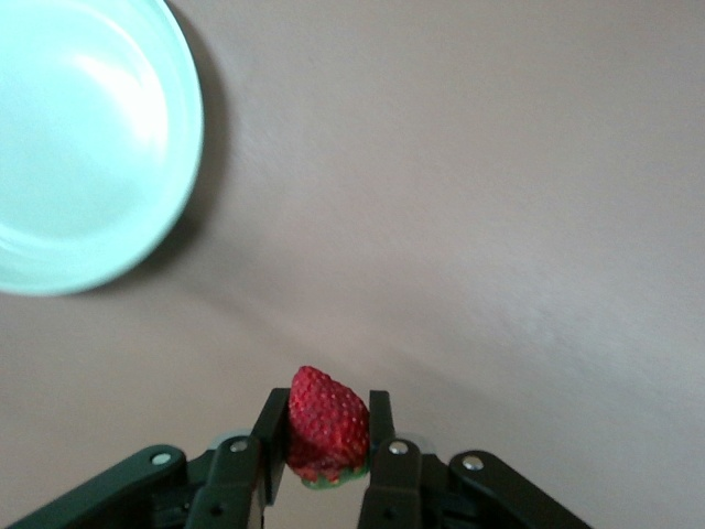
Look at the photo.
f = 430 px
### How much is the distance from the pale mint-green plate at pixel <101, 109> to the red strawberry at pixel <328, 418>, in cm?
23.1 cm

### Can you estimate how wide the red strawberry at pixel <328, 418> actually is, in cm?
2.6 cm

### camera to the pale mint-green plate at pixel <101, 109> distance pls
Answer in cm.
25.0 cm

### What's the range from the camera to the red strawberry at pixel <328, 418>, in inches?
5.2 in

